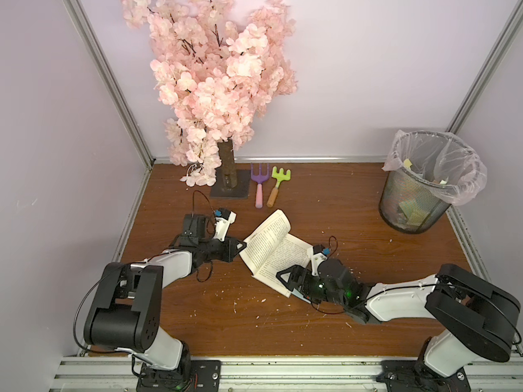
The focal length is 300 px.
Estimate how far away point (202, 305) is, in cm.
87.3
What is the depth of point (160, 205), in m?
1.110
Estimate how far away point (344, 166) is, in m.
1.198
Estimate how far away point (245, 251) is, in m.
0.920
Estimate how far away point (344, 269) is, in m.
0.679
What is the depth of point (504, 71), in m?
0.909
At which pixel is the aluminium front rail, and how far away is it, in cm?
(285, 378), 76.3 cm
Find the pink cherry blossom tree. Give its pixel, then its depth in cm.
(213, 75), 68.8 cm
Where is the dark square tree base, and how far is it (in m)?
(241, 189), 1.146 m
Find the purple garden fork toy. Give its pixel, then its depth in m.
(259, 179), 1.169 m
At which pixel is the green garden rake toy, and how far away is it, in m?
(279, 176), 1.184 m
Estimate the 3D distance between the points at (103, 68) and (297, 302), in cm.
92.3
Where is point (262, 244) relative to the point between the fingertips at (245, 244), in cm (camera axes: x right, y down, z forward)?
5.2, -0.4, -0.8
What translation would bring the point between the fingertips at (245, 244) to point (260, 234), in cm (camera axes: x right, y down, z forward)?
4.5, -3.2, 0.6
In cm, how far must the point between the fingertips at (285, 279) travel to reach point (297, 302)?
7.8
